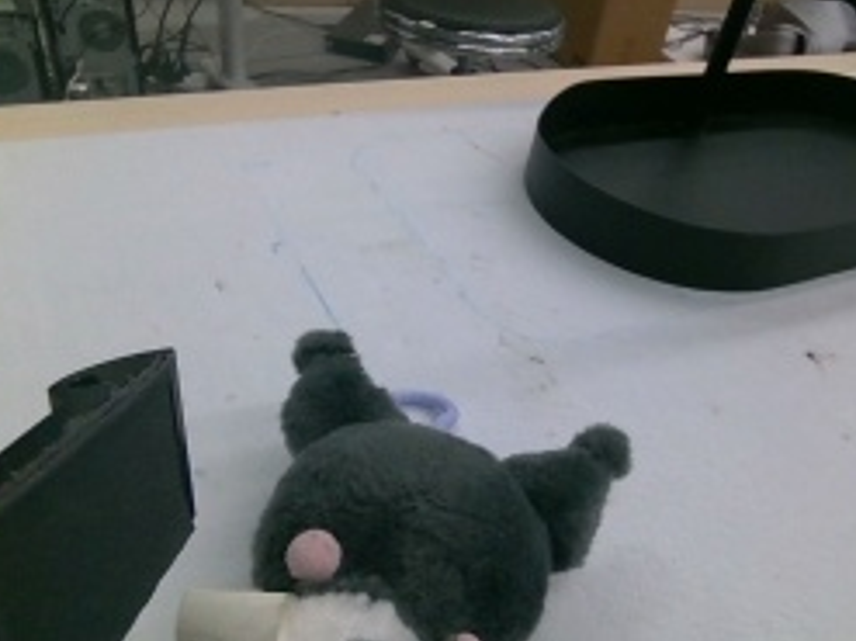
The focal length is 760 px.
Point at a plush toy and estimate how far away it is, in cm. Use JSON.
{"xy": [417, 531], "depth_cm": 15.1}
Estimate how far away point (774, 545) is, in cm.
22.6
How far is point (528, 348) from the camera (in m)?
0.283
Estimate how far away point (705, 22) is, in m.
2.578
